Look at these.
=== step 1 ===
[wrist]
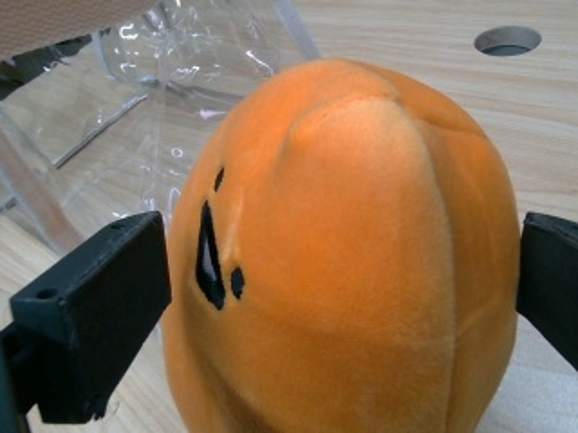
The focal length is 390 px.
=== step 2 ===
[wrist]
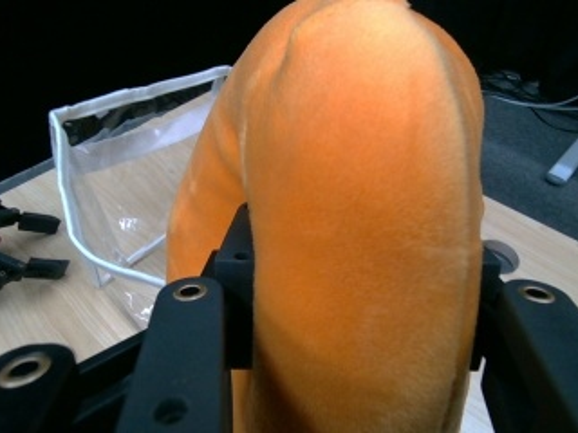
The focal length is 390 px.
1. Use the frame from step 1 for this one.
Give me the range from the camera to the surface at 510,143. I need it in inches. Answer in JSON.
{"answer_in": 9}
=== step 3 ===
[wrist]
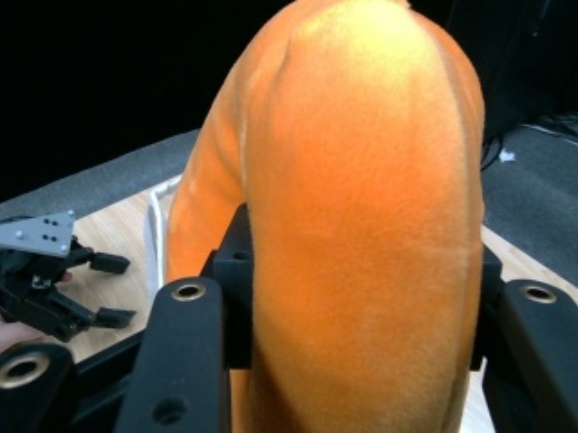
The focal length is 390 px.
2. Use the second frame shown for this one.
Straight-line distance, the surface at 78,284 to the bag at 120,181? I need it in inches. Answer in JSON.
{"answer_in": 5}
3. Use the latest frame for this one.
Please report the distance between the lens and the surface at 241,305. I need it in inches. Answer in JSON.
{"answer_in": 3}
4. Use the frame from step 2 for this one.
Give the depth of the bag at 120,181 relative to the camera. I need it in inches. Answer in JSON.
{"answer_in": 20}
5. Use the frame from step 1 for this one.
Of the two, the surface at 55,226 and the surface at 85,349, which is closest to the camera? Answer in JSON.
{"answer": "surface at 85,349"}
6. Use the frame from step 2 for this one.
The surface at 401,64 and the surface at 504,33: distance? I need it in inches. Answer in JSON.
{"answer_in": 84}
